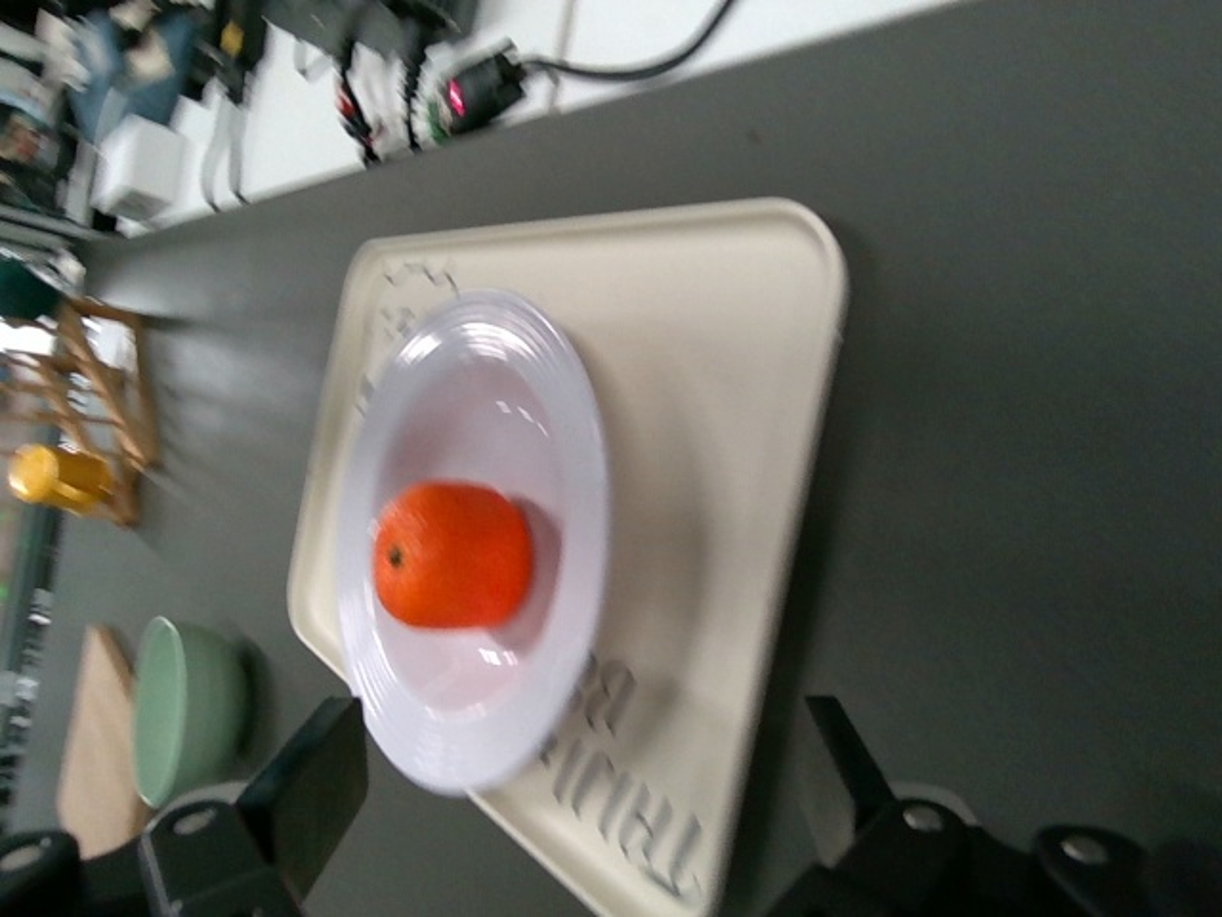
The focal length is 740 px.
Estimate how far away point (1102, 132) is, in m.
0.198
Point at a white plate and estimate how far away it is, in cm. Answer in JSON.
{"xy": [485, 396], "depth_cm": 38.0}
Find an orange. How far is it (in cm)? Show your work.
Position in the image: (451, 545)
Edges: (375, 554), (531, 554)
Apparent span = 531 - 375 = 156 px
Physical span ≈ 6.8 cm
Distance = focal length × physical span / apparent span = 740 × 6.8 / 156 = 32.3 cm
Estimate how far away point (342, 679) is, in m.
0.460
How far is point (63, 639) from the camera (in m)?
1.119
